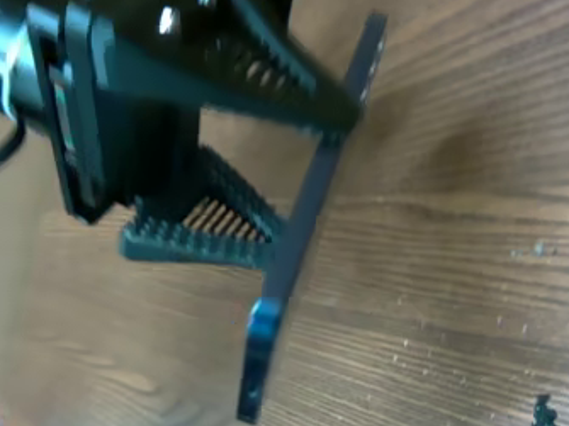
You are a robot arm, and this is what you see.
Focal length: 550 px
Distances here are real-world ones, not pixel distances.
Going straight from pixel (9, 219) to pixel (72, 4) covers 76 cm.
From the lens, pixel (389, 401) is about 30 cm away.
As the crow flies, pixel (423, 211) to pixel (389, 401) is 11 cm.
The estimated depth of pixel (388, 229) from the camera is 33 cm.
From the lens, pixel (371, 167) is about 36 cm away.
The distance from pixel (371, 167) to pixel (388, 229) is 5 cm.
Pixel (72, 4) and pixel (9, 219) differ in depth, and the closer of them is pixel (72, 4).
